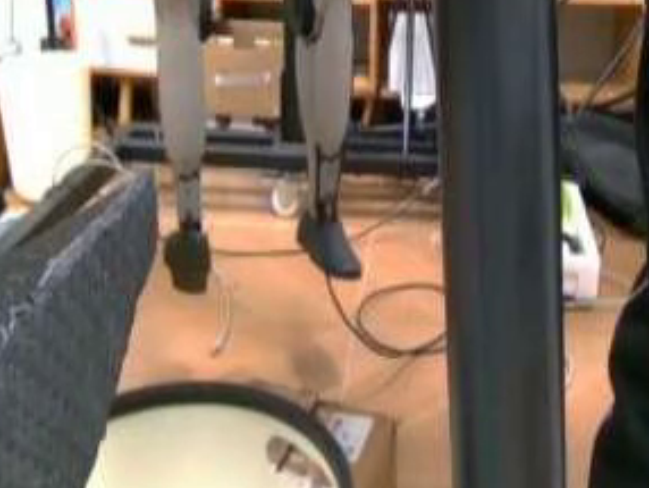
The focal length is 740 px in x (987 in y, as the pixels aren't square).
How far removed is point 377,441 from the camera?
2.718 feet

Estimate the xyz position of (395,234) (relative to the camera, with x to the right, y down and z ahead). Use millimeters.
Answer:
(172, -20, 1735)

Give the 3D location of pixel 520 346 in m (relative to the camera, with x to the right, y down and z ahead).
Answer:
(0.071, 0.027, 0.263)

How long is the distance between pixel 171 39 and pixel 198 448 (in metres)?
0.717

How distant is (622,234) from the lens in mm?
1696

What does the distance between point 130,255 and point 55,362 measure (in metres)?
0.023

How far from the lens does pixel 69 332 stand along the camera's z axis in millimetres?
81

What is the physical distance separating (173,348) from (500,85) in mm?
1206

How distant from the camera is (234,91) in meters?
1.944

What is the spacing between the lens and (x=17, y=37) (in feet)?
8.671

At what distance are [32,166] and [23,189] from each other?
0.175 feet

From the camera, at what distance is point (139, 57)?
2209mm

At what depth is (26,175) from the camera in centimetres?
193.2

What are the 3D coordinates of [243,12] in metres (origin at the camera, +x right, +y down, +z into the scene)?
(-0.226, -0.499, 2.100)

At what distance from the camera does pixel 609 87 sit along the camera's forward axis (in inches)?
81.58

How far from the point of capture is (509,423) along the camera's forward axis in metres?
0.271
